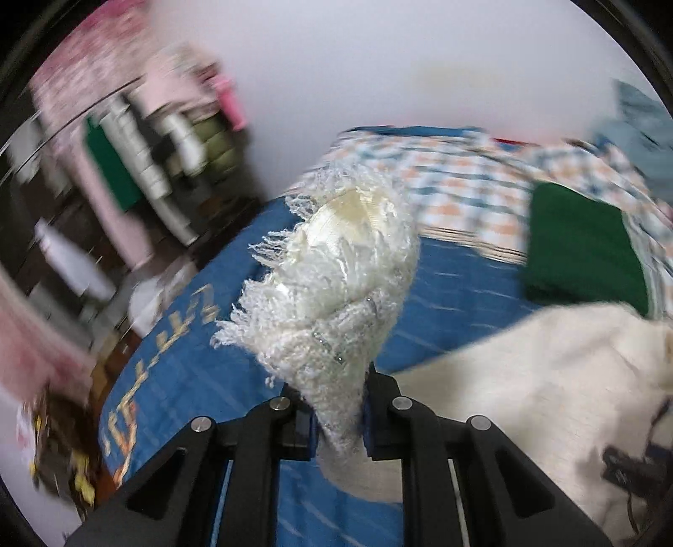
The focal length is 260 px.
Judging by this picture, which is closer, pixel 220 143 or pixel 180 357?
pixel 180 357

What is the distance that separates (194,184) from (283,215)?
3.194 feet

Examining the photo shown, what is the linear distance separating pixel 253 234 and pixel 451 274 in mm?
480

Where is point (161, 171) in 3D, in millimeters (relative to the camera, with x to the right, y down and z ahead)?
(-878, -560, 959)

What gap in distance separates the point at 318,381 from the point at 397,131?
1027 mm

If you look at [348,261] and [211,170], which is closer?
[348,261]

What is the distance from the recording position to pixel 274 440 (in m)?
0.063

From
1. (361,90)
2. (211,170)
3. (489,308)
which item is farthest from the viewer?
(211,170)

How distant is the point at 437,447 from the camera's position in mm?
53

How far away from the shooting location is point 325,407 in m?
0.073

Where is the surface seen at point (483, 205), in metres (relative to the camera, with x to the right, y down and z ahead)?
(0.309, -0.170, 0.475)

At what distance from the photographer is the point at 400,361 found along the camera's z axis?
0.338 meters

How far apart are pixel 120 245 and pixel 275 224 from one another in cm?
106.1

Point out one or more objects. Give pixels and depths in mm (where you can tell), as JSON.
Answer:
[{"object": "folded green garment", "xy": [581, 252]}, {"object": "checked sheet", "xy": [454, 168], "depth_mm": 605}]

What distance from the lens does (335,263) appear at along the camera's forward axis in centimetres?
7.4

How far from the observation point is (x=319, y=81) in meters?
0.933

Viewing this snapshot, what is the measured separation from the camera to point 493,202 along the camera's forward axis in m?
0.469

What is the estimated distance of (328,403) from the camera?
0.240ft
